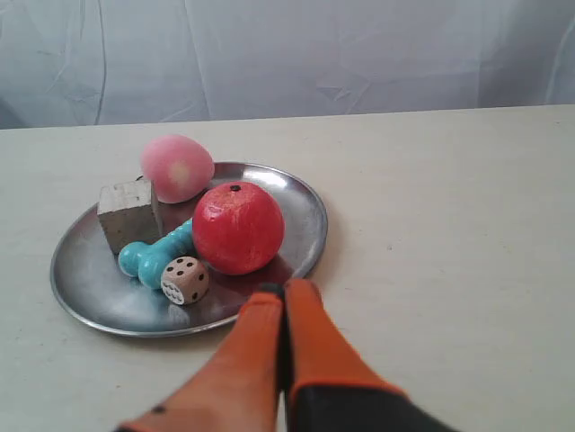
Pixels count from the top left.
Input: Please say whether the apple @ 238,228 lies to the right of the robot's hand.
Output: no
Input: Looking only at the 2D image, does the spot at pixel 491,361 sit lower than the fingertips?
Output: yes
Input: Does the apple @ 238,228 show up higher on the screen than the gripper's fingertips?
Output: yes
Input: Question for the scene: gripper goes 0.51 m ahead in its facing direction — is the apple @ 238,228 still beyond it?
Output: no
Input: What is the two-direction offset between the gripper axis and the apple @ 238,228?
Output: left 0.035 m, down 0.075 m
